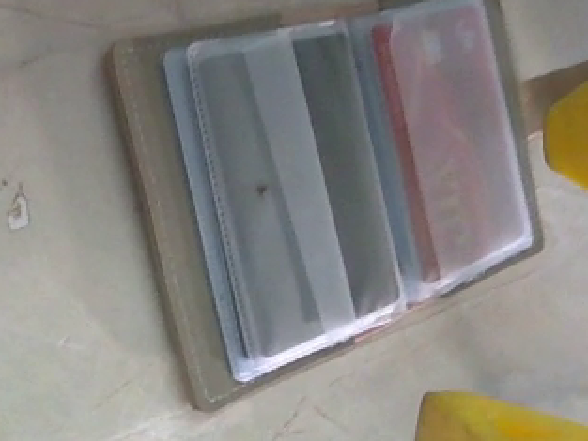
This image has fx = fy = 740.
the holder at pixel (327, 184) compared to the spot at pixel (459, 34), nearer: holder at pixel (327, 184)
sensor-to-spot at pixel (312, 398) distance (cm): 23
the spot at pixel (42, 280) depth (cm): 18
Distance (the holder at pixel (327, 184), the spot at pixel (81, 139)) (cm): 8
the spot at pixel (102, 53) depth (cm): 19
